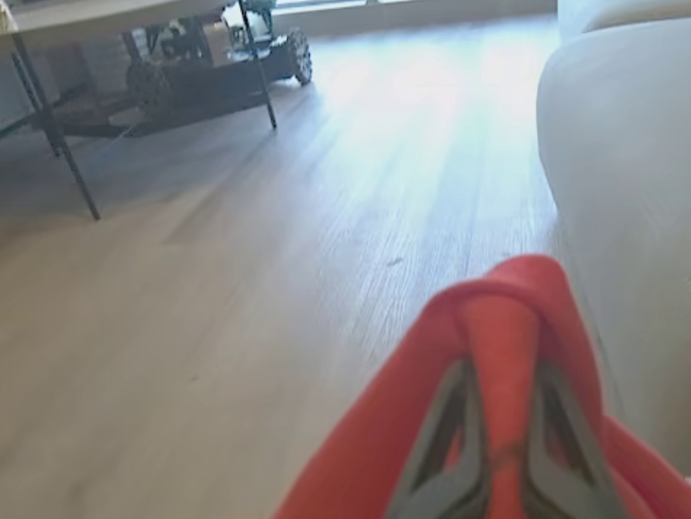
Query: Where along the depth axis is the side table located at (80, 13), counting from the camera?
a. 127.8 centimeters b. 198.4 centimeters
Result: b.
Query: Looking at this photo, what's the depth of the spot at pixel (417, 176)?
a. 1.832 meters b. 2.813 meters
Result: a.
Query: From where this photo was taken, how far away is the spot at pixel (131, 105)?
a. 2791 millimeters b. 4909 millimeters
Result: a.
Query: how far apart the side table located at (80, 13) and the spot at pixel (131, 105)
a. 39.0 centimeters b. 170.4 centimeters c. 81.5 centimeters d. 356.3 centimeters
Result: c.
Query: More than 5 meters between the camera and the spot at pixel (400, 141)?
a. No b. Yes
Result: a.
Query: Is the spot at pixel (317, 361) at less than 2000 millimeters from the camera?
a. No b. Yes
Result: b.
